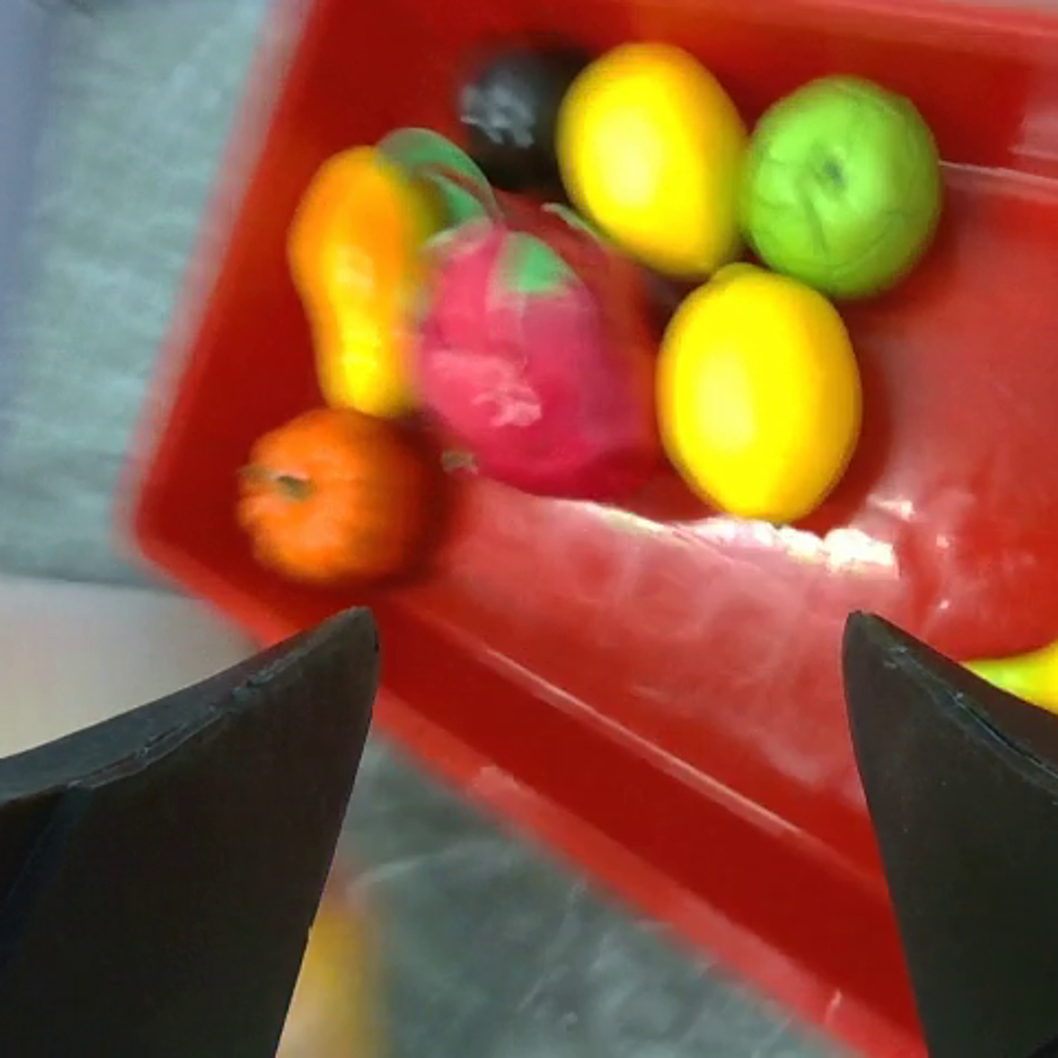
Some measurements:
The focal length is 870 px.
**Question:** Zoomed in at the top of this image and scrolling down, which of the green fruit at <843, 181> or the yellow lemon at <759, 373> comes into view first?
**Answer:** The green fruit.

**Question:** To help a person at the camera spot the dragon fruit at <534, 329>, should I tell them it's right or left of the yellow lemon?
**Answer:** Left.

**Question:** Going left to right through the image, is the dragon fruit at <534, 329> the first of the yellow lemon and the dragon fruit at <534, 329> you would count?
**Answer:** Yes.

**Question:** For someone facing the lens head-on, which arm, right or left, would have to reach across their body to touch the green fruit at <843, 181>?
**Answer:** Right.

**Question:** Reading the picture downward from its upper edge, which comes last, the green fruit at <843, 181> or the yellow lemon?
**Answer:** The yellow lemon.

